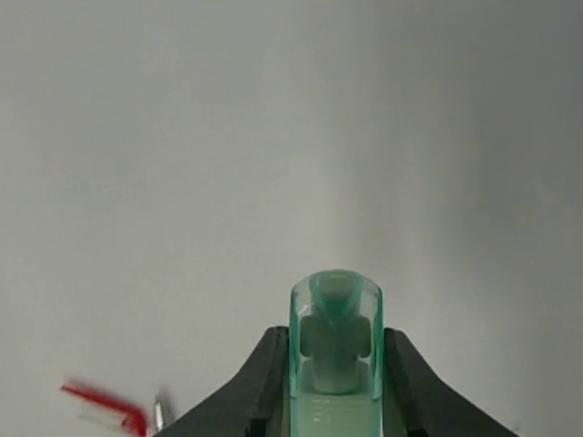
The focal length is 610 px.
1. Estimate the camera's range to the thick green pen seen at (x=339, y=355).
136 mm
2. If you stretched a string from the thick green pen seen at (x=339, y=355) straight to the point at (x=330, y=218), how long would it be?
109 mm
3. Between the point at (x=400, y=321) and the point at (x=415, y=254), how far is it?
30 mm
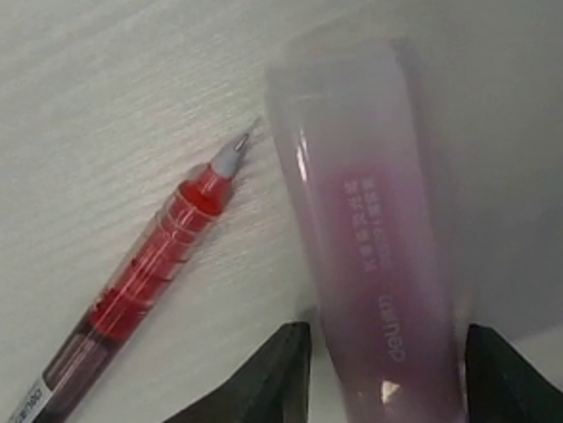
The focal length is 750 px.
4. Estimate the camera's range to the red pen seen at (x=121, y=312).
148 mm
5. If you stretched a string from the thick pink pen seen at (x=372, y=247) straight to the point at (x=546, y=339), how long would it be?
43 mm
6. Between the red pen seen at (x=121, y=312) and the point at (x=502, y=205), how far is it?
75 mm
